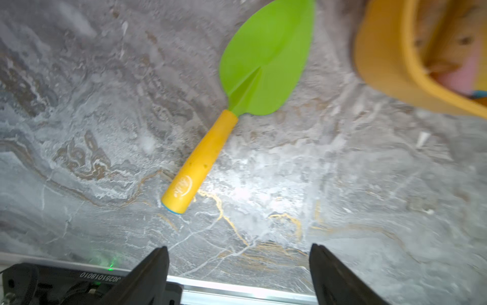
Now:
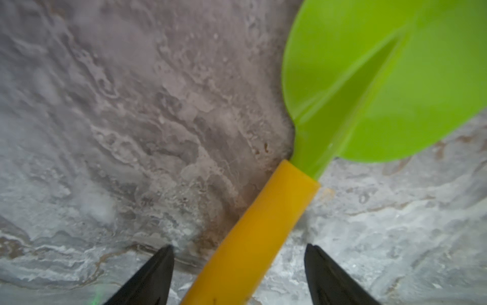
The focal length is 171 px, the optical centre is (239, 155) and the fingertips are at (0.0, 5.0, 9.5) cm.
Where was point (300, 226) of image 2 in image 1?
[244, 156]
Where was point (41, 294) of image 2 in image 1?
[102, 211]
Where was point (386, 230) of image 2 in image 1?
[292, 159]
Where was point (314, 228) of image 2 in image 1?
[252, 158]
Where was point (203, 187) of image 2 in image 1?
[195, 132]
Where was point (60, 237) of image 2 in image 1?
[125, 164]
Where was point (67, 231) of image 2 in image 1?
[129, 160]
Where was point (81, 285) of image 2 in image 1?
[127, 203]
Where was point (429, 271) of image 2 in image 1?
[334, 195]
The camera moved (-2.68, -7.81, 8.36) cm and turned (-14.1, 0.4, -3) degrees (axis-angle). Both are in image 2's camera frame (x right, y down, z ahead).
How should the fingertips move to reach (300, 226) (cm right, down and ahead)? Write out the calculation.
Match in image 1: (244, 156)
Lens distortion: small
Corrected for the turn = (244, 156) rotated by (14.1, -0.4, 3) degrees = (244, 113)
Shift in y = 113 − 226 = -113 px
Pixels from centre = 113 − 155 = -42 px
Depth = (focal length × move down − pixels from centre × move ahead) ÷ shift = (171 × (-7.81) − (-42) × 8.36) ÷ (-113) = (-1335.51 − (-351.12)) ÷ (-113) = -984.39 ÷ (-113) = 8.7 cm
Right of the camera ≈ 3.2 cm
Down from the camera ≈ 3.4 cm
Offset = (right, down, depth) − fingertips = (3.2, 3.4, 8.7) − (0.0, 5.0, 9.5) = (3.2, -1.6, -0.8) cm
Between the fingers? no
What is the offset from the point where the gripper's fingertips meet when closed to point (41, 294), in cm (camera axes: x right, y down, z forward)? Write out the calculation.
Match in image 1: (102, 211)
Lens distortion: small
Corrected for the turn = (102, 211) rotated by (14.1, -0.4, 3) degrees = (104, 160)
Shift in y = 160 − 294 = -134 px
Pixels from centre = 160 − 155 = 5 px
Depth = (focal length × move down − pixels from centre × move ahead) ÷ shift = (171 × (-7.81) − 5 × 8.36) ÷ (-134) = (-1335.51 − 41.8) ÷ (-134) = -1377.31 ÷ (-134) = 10.3 cm
Right of the camera ≈ -12.0 cm
Down from the camera ≈ 7.9 cm
Offset = (right, down, depth) − fingertips = (-12.0, 7.9, 10.3) − (0.0, 5.0, 9.5) = (-12.0, 2.9, 0.8) cm
Between the fingers? no
